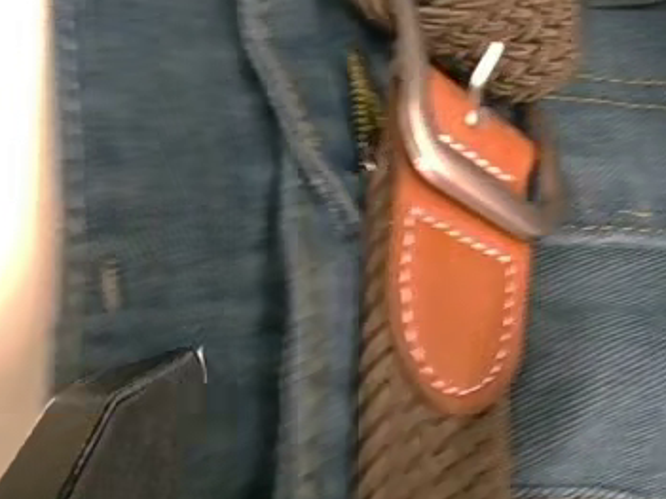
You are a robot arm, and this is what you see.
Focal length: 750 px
Q: Along the viewing direction, how far away is point (122, 424)? (Unit: centimeters)
A: 7.8 centimeters.
Q: Along the viewing direction, how far away is point (498, 19)? (Unit: centimeters)
A: 13.6 centimeters.
Q: Along the viewing direction, how far away is point (122, 441)? (Unit: centimeters)
A: 7.7 centimeters.
